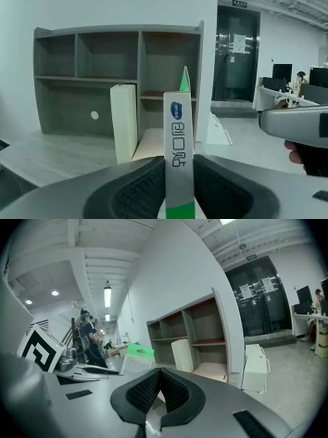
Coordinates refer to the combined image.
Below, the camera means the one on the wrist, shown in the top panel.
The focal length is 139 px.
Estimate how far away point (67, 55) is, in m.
0.66
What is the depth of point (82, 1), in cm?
60.1
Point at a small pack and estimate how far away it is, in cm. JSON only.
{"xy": [178, 141], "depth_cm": 10.9}
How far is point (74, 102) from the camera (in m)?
0.71
